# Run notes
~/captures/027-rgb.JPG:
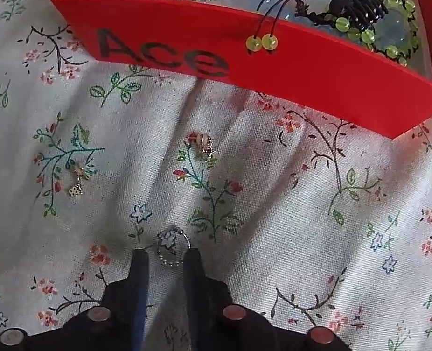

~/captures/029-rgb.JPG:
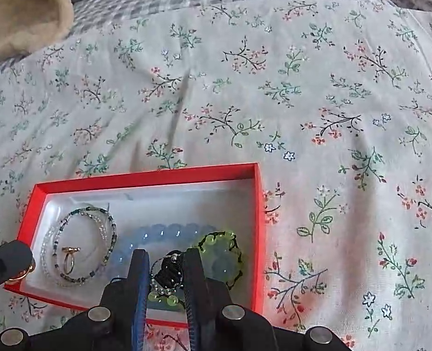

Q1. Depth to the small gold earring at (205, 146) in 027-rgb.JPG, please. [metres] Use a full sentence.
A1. As far as I can tell, the small gold earring at (205, 146) in 027-rgb.JPG is 0.141 m from the camera.

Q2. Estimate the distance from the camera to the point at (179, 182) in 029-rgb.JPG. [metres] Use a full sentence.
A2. Along the camera's viewing axis, the point at (179, 182) in 029-rgb.JPG is 0.186 m out.

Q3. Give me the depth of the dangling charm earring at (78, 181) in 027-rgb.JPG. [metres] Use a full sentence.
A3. The dangling charm earring at (78, 181) in 027-rgb.JPG is at a depth of 0.133 m.

